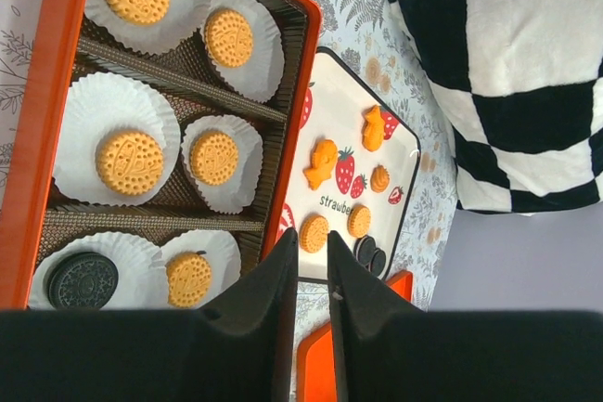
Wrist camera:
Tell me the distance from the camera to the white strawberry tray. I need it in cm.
51.1
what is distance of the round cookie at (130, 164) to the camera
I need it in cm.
28.9
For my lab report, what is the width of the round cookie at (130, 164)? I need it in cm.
4.7
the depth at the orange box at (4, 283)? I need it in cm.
23.0
